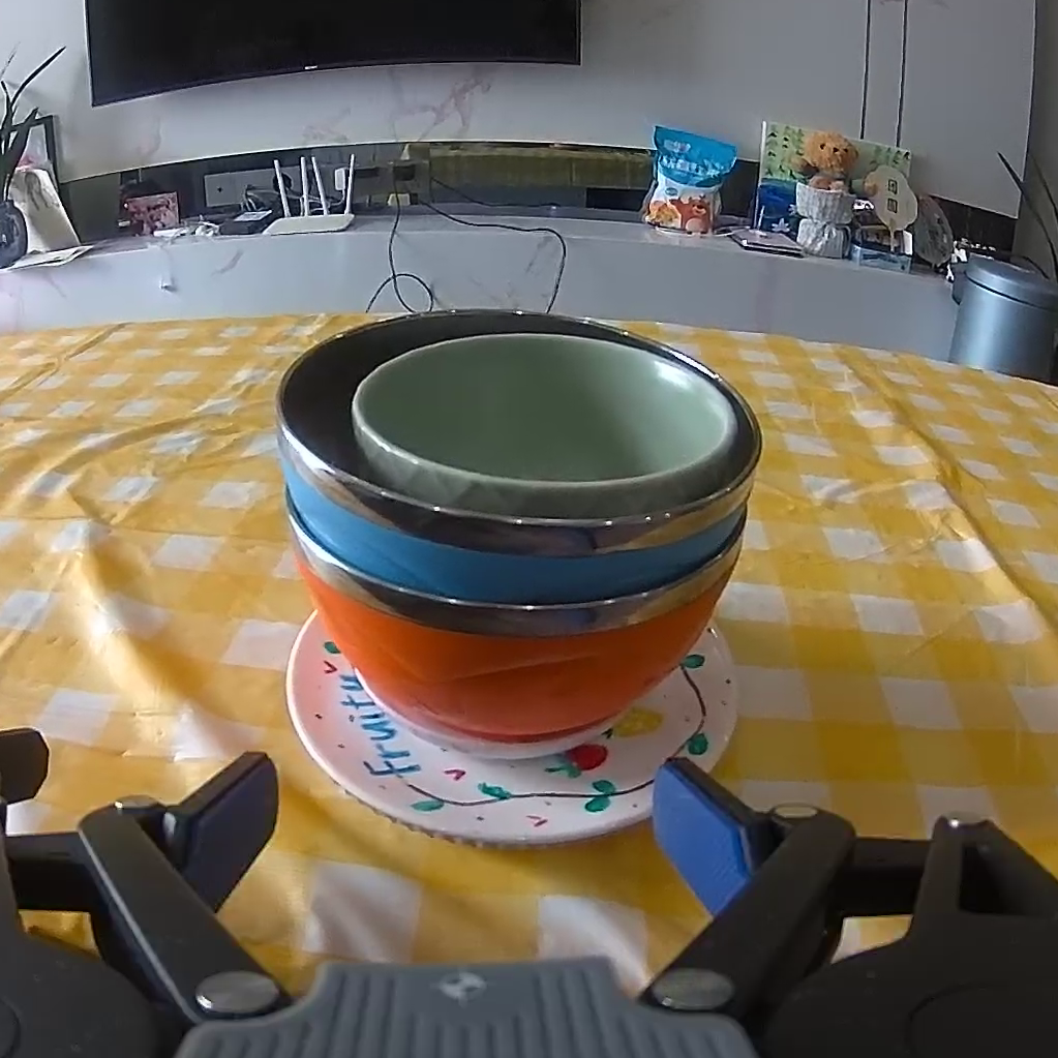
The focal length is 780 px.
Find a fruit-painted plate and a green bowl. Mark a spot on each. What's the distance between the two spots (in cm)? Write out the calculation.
Fruit-painted plate: at (592, 790), depth: about 21.1 cm
Green bowl: at (511, 426), depth: about 22.5 cm
Difference across the image: about 10.7 cm
Depth difference = 22.5 - 21.1 = 1.4 cm
Total distance = sqrt(difference across the image^2 + depth difference^2) = sqrt(10.7^2 + 1.4^2) = 10.8 cm
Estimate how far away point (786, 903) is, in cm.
7.1
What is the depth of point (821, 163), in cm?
143.6
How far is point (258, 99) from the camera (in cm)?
156.6
